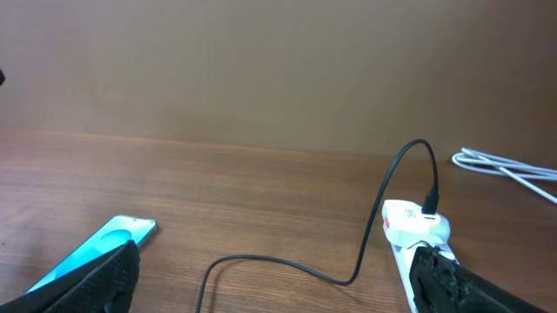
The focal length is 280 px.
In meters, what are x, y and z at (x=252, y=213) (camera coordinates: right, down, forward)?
(-0.034, 0.087, 0.424)

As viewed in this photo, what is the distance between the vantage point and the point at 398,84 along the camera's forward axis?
562mm

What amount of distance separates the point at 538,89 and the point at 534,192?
0.198 m

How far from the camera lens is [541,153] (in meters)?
0.585

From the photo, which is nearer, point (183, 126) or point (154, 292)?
point (154, 292)

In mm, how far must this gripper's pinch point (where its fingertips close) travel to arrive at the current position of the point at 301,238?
295

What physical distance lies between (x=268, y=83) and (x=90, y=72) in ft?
1.322

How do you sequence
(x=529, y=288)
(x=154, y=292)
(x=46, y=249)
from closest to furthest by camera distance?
1. (x=154, y=292)
2. (x=529, y=288)
3. (x=46, y=249)

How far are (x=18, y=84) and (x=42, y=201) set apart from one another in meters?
0.409

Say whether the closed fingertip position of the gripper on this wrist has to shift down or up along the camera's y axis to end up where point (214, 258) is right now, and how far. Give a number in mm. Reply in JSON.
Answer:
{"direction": "down", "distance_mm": 90}

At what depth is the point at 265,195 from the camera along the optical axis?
18.49 inches

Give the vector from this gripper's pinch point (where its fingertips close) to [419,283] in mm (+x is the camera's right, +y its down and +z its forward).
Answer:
(46, 6, -5)

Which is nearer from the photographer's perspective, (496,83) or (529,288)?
(529,288)

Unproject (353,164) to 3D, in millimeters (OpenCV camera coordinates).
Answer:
(162, 19, 586)

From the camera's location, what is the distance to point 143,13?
0.559 metres

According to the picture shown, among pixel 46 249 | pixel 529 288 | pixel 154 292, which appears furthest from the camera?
pixel 46 249

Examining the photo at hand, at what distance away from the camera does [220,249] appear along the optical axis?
1.168ft

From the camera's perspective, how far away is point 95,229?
37.8cm

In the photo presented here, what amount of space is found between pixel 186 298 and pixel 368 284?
197 millimetres

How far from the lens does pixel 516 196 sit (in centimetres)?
49.2

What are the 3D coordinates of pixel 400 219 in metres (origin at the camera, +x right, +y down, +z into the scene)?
(0.149, 0.076, 0.334)

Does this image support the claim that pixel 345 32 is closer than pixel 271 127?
Yes

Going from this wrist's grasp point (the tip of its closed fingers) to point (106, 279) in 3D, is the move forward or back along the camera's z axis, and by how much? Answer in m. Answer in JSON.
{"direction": "back", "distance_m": 0.018}

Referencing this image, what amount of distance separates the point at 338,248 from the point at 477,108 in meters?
0.437

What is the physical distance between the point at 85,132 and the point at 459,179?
33.30 inches

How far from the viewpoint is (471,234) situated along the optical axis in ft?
1.307

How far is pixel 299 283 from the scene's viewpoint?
0.312 metres
